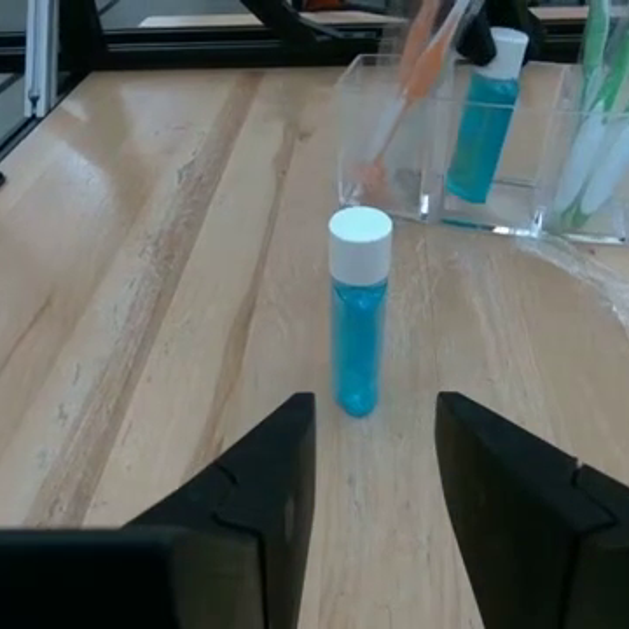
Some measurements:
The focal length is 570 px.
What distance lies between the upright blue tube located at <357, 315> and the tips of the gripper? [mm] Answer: 100
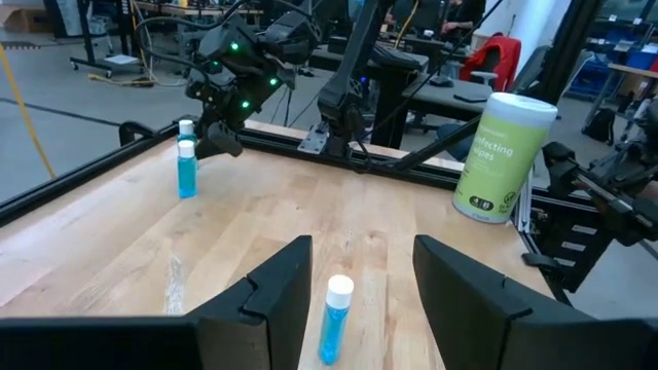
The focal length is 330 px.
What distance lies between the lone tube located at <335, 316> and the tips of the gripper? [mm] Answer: 213
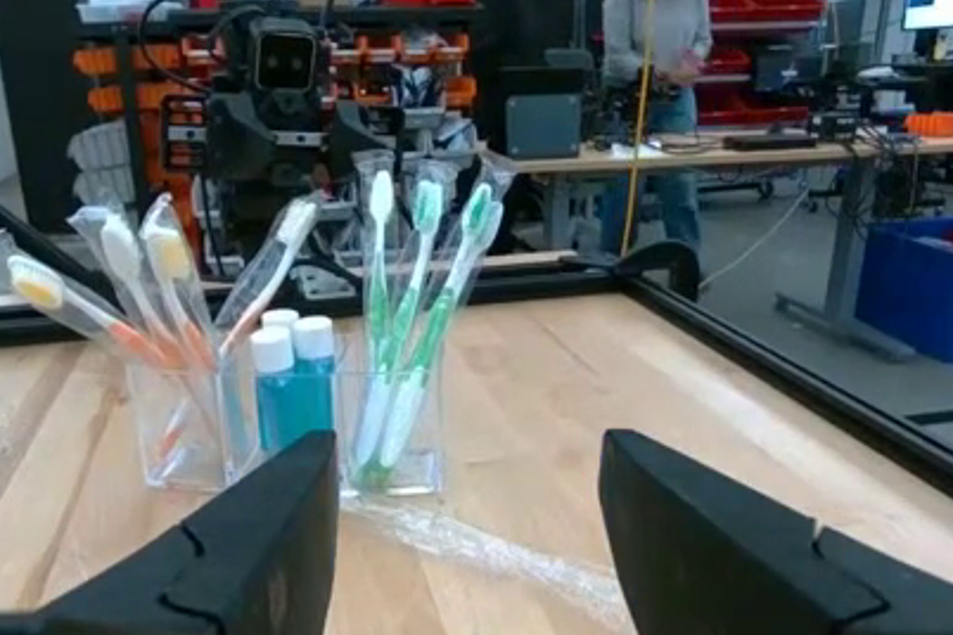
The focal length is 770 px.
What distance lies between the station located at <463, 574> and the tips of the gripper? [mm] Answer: 281
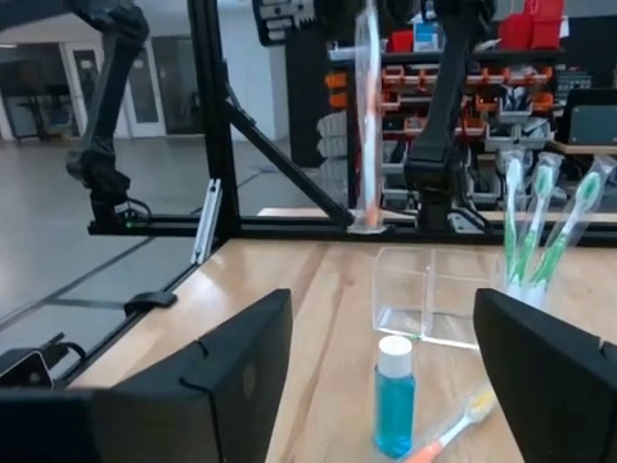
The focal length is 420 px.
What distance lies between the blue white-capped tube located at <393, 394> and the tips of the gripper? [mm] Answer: 194
